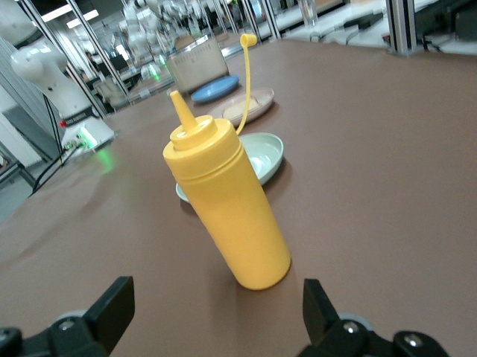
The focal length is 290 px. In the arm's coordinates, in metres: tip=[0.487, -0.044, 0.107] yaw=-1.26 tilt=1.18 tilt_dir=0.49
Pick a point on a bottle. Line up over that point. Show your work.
Bottle: pixel (206, 158)
Going straight down, the gripper lands: below the picture
Error right in the picture ≈ 0.003 m
Error up in the picture ≈ 0.079 m
Picture right, in the arm's axes = (cos(yaw), sin(yaw)) = (cos(-1.26), sin(-1.26)) = (0.306, -0.952)
Picture up, in the arm's axes = (-sin(yaw), cos(yaw)) = (0.952, 0.306)
Move = error right * picture right + error up * picture up = 0.003 * (0.306, -0.952) + 0.079 * (0.952, 0.306) = (0.076, 0.021) m
Target = tip + move = (0.487, -0.044) + (0.076, 0.021) = (0.563, -0.023) m
Length of the move = sqrt(0.076^2 + 0.021^2) = 0.079 m
Already lined up (within 0.02 m)? 0.079 >= 0.02, so no
